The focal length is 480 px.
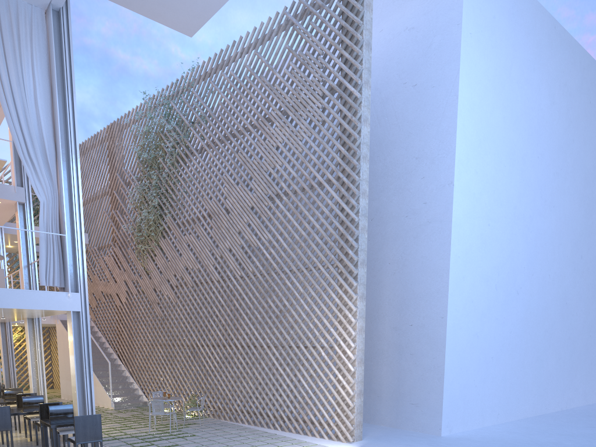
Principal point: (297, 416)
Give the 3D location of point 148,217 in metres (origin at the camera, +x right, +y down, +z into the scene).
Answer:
(-1.97, -2.61, 6.29)

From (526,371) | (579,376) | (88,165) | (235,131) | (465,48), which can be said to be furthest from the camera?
(88,165)

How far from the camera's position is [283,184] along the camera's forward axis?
4.81m

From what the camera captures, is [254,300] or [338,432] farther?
[254,300]

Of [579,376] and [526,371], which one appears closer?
[526,371]

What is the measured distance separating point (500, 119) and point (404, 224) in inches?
56.8

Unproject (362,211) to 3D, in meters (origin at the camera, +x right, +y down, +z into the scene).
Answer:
(0.59, -1.86, 4.36)

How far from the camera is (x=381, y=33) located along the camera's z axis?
5.06 m

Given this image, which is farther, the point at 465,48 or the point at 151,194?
the point at 151,194

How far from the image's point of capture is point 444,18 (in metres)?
4.51

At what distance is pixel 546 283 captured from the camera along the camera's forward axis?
612cm

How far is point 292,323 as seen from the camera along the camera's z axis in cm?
493

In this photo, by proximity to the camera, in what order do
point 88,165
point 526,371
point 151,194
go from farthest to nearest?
point 88,165
point 151,194
point 526,371

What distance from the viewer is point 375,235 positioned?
5380 millimetres

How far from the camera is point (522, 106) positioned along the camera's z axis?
17.2ft

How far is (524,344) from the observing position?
19.4ft

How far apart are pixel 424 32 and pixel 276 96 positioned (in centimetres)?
156

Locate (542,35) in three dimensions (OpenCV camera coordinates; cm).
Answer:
(272, -423, 533)

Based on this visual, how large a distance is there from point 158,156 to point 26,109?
2399mm

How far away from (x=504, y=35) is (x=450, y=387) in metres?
3.59

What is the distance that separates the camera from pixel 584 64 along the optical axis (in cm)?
607

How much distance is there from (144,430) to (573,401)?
611cm

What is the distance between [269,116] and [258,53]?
65cm
